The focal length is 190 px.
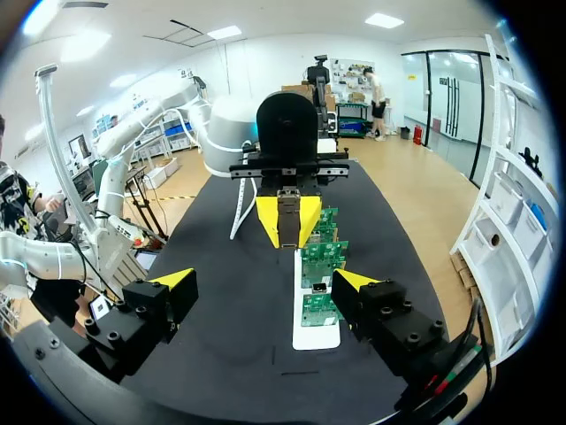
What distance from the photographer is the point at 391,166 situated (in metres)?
2.247

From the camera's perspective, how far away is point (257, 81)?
11.415 feet

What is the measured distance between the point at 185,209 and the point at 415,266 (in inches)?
85.90

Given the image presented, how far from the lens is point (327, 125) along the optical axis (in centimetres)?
241.6

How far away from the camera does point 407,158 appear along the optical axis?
243.0 centimetres

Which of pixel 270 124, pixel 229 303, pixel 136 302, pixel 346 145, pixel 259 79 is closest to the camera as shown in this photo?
pixel 136 302

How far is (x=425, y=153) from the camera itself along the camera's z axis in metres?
2.569

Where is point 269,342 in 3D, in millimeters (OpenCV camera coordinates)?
(-3, 230, 256)

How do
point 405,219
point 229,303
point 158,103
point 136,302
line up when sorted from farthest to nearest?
1. point 405,219
2. point 158,103
3. point 229,303
4. point 136,302

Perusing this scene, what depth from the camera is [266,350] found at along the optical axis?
0.798ft

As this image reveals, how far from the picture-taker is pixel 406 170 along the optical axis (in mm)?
2119

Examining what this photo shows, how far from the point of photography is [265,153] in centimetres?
21.1

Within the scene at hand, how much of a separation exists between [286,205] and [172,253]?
457 millimetres

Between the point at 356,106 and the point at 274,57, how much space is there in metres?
2.099

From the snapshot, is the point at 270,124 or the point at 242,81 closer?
the point at 270,124

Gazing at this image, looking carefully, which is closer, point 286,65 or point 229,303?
point 229,303

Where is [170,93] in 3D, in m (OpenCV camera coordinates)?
(-0.343, -0.386, 0.485)

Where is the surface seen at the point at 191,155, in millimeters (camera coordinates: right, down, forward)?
(-1776, -1141, 3821)

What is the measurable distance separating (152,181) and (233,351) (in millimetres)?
3153

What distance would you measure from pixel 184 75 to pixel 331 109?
352.0cm

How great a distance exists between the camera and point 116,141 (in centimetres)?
49.6

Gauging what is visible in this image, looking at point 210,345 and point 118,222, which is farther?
point 118,222

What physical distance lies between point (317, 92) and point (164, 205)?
2544 millimetres
